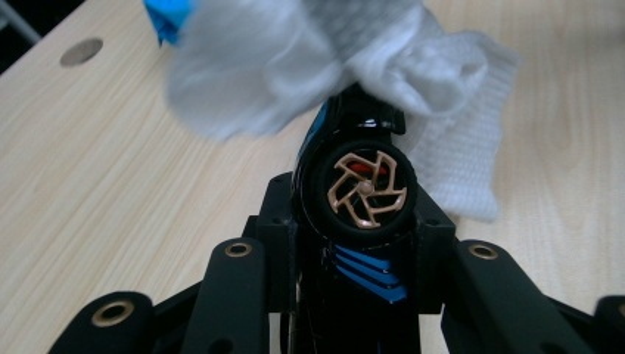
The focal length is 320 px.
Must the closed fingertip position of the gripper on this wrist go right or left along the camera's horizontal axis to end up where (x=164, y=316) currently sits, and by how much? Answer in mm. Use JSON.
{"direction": "left", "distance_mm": 39}

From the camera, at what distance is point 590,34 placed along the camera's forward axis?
0.225 metres

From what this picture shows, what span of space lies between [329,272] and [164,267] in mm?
148

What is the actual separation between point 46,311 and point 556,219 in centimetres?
29.1

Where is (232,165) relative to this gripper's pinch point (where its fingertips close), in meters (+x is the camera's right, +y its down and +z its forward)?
(-0.065, -0.015, 0.109)

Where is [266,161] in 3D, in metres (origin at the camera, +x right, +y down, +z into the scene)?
(-0.032, -0.011, 0.219)

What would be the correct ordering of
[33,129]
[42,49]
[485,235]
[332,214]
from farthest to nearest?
[42,49]
[33,129]
[485,235]
[332,214]

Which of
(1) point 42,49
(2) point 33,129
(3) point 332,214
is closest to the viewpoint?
(3) point 332,214

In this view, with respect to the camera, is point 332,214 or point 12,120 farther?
point 12,120

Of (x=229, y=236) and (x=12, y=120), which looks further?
(x=12, y=120)

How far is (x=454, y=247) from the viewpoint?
7.2 centimetres

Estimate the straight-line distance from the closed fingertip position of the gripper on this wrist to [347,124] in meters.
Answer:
0.036

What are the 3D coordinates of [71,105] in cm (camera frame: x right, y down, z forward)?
(-22.6, -6.7, 29.8)

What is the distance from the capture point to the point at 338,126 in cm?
8.4

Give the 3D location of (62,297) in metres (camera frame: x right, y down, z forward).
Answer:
(-0.151, 0.073, 0.192)

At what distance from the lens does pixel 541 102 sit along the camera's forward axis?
203 mm

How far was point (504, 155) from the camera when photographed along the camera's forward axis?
0.617ft

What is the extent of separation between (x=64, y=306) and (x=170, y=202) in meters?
0.083

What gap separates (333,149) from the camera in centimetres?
8.1

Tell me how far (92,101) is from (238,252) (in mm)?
305

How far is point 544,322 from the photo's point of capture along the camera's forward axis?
0.163 feet

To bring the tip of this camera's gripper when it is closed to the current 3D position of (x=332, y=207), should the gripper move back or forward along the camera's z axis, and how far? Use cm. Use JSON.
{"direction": "back", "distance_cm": 3.5}

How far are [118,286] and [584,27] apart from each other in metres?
0.360

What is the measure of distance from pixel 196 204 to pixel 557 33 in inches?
11.21

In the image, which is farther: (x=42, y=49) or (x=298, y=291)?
(x=42, y=49)

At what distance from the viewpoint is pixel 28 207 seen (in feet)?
0.780

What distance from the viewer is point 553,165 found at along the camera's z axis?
0.587ft
